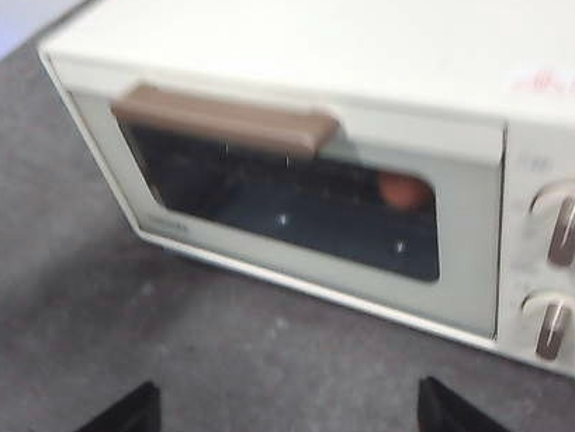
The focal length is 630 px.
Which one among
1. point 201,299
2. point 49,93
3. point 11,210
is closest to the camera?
point 201,299

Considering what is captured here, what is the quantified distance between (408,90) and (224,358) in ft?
0.806

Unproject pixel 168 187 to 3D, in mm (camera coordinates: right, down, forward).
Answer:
(-93, -22, 497)

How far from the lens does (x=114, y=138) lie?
0.447m

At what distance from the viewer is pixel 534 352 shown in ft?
1.188

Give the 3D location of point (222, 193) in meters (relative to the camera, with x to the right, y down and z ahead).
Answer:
(-0.056, -0.020, 0.553)

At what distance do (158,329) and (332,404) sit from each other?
15.2cm

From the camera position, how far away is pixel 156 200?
48.2 centimetres

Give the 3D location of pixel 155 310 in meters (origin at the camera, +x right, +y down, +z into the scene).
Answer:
(-0.104, 0.074, 0.496)

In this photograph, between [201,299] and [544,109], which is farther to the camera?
[201,299]

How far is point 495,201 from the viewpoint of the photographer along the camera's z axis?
0.304 meters

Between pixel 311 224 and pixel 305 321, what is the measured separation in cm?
8.4

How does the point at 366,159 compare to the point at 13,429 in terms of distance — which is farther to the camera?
the point at 13,429

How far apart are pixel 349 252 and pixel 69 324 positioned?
0.229 m

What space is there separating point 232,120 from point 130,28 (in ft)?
0.388

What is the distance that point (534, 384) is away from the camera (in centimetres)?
39.1

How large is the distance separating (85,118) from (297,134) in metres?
0.201

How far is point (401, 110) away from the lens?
293 millimetres

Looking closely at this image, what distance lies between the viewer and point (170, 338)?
1.549 feet

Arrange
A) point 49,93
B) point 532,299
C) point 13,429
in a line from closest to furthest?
point 532,299, point 13,429, point 49,93

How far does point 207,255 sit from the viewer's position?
490mm

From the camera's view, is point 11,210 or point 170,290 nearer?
point 170,290

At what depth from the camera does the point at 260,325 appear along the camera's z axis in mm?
464
